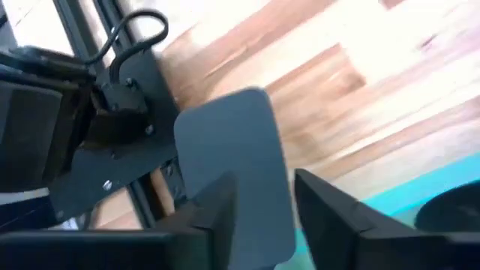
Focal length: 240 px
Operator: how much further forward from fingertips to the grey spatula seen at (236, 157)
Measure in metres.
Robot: 0.057
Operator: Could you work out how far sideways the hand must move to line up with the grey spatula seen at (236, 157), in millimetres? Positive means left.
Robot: 14
